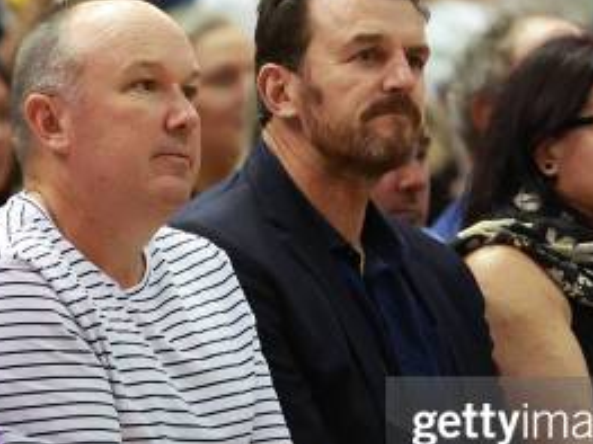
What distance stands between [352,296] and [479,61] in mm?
3139

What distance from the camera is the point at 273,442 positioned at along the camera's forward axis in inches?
388

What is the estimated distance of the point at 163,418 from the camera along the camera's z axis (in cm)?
946

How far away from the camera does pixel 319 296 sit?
1037 centimetres

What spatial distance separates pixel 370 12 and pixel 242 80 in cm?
430

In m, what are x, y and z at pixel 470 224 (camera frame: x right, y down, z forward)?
(0.37, 0.00, 11.57)

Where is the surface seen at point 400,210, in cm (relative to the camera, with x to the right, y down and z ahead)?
(24, -3, 1267)

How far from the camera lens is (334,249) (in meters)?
10.6

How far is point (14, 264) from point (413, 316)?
1.57 m

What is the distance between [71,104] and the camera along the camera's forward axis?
9.67 meters

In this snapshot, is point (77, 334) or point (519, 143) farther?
point (519, 143)

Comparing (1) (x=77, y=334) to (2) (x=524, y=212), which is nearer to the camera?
(1) (x=77, y=334)

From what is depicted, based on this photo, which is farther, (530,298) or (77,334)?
(530,298)

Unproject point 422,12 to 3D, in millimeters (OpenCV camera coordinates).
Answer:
(253, -420, 10938)

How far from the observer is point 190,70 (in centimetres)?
983

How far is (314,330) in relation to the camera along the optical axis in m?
10.3

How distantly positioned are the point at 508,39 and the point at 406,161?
1977 mm

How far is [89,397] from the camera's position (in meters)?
9.13

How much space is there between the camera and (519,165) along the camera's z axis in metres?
11.3

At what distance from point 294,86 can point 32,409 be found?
6.11 feet

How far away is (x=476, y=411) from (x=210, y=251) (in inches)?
24.0
